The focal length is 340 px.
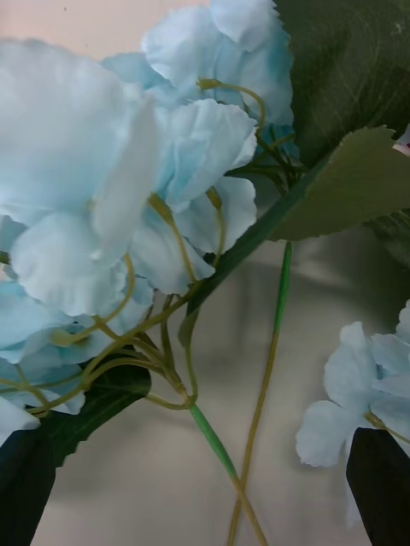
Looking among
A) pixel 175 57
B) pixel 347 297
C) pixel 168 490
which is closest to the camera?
pixel 175 57

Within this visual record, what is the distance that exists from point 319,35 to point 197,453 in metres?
0.180

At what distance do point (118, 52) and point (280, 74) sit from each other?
0.123 metres

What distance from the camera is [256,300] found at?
179 millimetres

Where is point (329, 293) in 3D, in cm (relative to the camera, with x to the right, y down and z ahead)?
(6.9, 1.1, 18.2)

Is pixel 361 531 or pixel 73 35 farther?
pixel 73 35

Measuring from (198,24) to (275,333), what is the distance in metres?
0.141

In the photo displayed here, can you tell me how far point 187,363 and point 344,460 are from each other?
0.093 metres

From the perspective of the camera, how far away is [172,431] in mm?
165

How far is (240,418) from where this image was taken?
0.169 m

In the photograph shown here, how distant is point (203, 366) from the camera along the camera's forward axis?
0.172 meters

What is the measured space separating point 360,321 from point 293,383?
5.0 cm

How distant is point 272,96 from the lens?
13.1 cm

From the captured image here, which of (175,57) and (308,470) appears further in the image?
(308,470)

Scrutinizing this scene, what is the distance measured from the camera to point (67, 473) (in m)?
0.160

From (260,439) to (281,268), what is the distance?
3.51 inches

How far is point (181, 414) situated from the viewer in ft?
0.548

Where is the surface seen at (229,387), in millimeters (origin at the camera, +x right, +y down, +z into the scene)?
(13, 59, 171)

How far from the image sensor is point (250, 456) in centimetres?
16.6

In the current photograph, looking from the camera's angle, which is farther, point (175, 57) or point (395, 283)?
point (395, 283)

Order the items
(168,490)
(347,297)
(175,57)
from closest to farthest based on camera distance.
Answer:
(175,57)
(168,490)
(347,297)

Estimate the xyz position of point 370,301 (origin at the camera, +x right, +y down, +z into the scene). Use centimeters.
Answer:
(9.2, 1.6, 18.3)

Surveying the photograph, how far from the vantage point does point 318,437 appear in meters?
0.146
